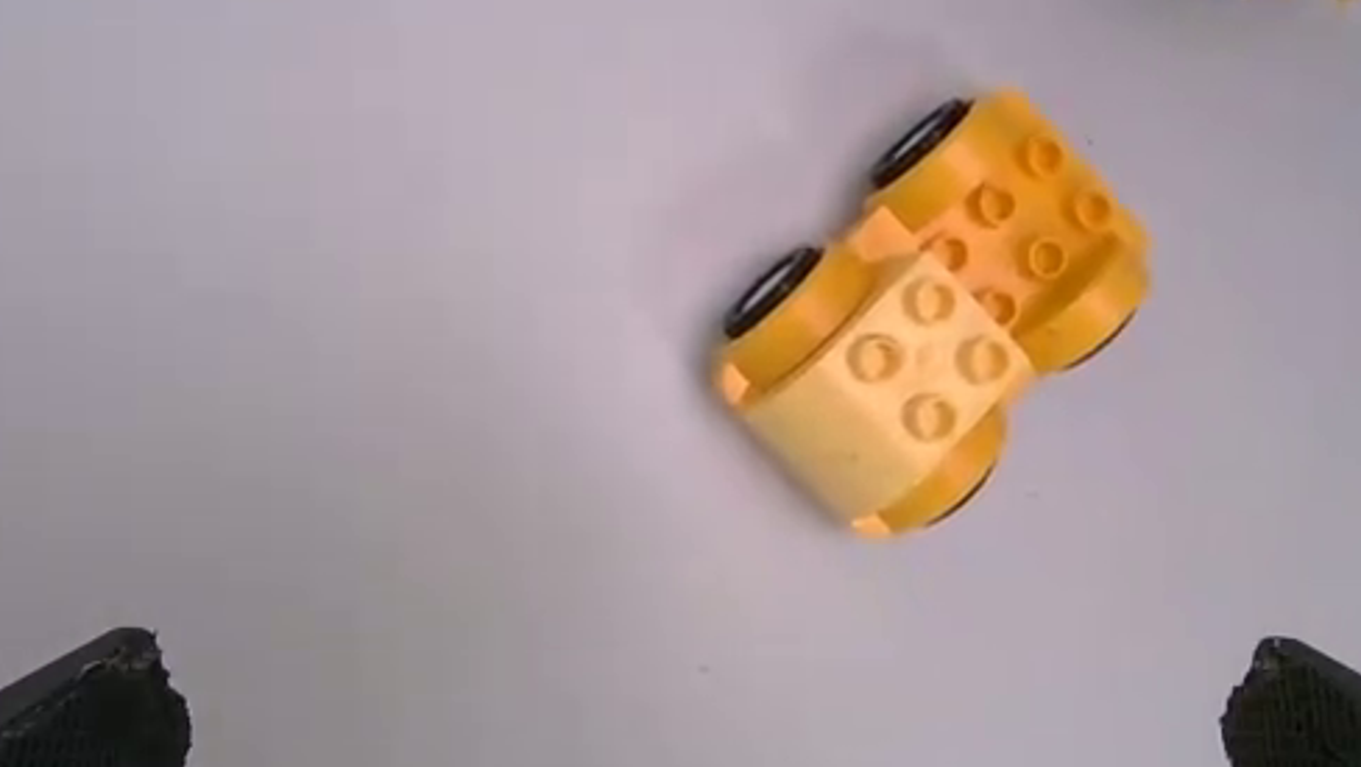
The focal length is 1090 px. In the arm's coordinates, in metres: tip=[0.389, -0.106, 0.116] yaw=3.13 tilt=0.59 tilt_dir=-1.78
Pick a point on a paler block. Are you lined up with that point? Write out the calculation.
Paler block: at (893, 389)
Where the gripper would land: (612, 537)
Offset right in the image ~ 0.053 m
Offset up in the image ~ 0.031 m
Image right, in the arm's axes = (cos(yaw), sin(yaw)) = (cos(3.13), sin(3.13)) = (-1.000, 0.012)
Image up, in the arm's axes = (-sin(yaw), cos(yaw)) = (-0.012, -1.000)
Move = offset right * image right + offset up * image up = 0.053 * (-1.000, 0.012) + 0.031 * (-0.012, -1.000) = (-0.053, -0.030) m
New position = tip + move = (0.389, -0.106) + (-0.053, -0.030) = (0.336, -0.136) m
Distance to move = sqrt((-0.053)**2 + (-0.030)**2) = 0.061 m
Lined up (within 0.02 m)? 0.061 >= 0.02, so no
